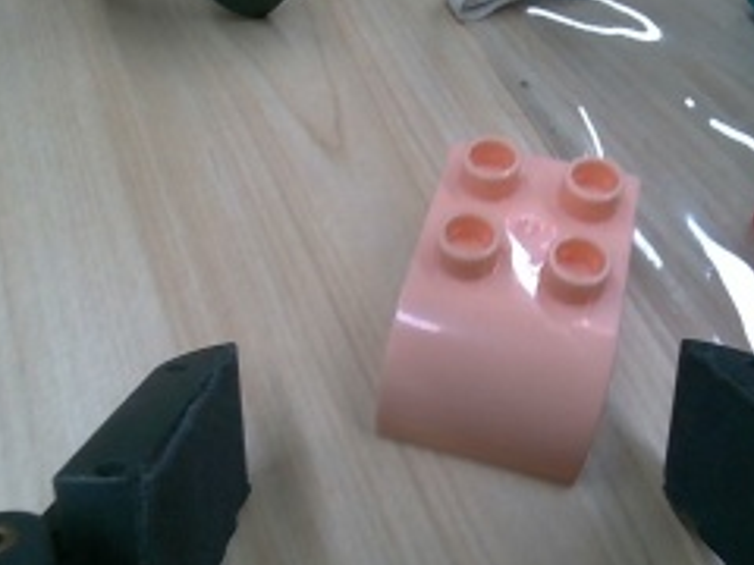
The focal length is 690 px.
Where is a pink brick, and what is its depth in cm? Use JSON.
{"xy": [513, 331], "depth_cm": 9.5}
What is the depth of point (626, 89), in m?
0.15
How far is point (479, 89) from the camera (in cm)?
14.9
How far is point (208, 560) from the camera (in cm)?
7.5
